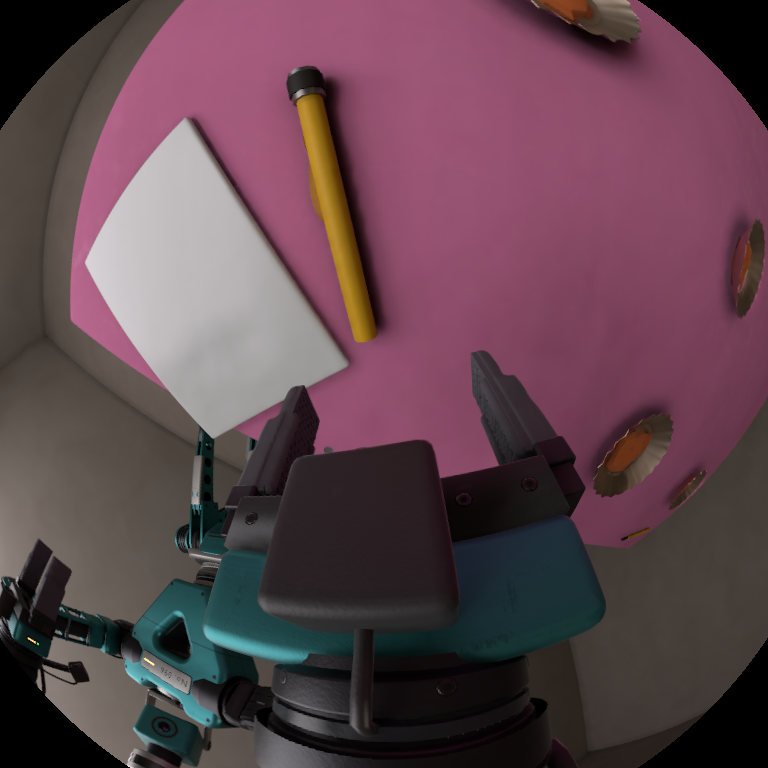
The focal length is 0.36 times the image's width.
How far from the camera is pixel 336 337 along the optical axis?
0.810ft

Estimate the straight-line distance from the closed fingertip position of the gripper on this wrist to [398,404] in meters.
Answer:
0.13

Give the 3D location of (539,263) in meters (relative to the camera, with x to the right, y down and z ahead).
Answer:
(0.140, -0.108, 0.206)

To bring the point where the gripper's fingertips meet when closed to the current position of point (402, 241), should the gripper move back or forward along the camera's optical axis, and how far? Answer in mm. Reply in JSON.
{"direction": "forward", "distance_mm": 43}

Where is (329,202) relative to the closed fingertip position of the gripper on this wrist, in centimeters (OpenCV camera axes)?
(-4.2, -13.3, 0.8)

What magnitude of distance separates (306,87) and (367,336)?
0.21m

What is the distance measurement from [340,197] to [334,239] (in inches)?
1.29

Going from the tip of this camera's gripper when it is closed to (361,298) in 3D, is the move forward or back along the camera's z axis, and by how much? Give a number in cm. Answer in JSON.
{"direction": "forward", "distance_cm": 5.0}

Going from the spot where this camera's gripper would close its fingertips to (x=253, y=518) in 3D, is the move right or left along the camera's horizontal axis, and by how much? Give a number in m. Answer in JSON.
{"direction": "left", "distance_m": 0.042}

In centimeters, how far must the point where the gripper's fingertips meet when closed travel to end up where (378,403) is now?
13.0

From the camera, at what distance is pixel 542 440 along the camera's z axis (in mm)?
83

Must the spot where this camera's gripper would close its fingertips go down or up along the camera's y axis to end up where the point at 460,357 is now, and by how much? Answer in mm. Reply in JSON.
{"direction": "up", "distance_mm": 28}

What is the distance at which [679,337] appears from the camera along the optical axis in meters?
0.23

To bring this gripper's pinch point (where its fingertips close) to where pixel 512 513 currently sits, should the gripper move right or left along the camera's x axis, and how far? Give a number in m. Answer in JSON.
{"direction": "right", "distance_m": 0.027}

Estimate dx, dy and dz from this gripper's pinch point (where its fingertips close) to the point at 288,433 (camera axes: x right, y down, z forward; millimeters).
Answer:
(-47, 20, -38)

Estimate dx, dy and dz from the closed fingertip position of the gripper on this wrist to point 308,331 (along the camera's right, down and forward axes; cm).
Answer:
(-7.0, -4.9, 7.7)

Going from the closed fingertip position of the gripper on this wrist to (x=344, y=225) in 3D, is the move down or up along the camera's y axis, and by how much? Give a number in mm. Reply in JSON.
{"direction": "up", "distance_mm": 118}

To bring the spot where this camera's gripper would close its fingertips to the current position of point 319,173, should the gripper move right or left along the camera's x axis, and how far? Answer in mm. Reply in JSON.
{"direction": "left", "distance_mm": 49}

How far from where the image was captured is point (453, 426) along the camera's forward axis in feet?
1.00

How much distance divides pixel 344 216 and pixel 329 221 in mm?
12
